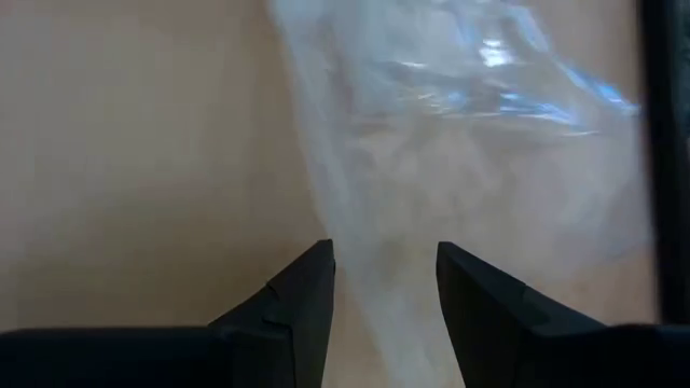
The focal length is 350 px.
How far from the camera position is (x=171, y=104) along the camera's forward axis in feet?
0.353

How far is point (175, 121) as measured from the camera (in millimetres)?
108

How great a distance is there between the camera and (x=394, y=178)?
0.479ft

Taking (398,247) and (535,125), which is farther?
(535,125)

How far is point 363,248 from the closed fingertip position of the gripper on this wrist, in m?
0.028

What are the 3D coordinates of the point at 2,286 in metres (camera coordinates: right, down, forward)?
(-0.086, 0.023, 0.087)

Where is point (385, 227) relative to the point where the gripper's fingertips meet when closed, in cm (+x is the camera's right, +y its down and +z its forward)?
(0.4, -0.5, 3.3)

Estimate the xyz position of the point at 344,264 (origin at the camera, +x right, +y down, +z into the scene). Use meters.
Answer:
(-0.001, 0.026, 0.132)

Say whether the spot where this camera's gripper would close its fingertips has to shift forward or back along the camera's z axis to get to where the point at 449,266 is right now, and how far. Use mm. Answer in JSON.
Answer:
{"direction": "back", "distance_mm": 19}

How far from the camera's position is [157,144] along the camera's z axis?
0.105 metres

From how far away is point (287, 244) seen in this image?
123 millimetres

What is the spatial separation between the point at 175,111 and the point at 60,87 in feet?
0.093

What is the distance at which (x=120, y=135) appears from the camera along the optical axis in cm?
10.1

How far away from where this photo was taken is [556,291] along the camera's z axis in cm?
19.4

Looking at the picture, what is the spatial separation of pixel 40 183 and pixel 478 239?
0.164 metres

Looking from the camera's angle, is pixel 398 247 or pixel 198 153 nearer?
pixel 198 153

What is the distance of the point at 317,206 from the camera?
129 mm

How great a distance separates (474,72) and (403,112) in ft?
0.170

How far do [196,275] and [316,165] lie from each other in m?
0.055

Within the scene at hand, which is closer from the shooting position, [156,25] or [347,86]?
[156,25]

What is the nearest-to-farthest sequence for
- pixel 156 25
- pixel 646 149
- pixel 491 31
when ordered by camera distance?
pixel 156 25 < pixel 491 31 < pixel 646 149

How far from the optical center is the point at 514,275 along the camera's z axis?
0.584 feet

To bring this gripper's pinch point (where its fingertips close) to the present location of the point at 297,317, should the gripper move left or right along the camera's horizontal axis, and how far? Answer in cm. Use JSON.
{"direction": "left", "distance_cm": 2.0}

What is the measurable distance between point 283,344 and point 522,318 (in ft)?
0.134

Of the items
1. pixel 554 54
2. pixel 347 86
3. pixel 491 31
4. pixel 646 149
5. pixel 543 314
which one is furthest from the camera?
pixel 646 149

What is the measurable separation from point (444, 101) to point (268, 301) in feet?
0.424

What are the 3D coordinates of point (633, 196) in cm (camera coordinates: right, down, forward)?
(19.9, 0.2, 24.2)
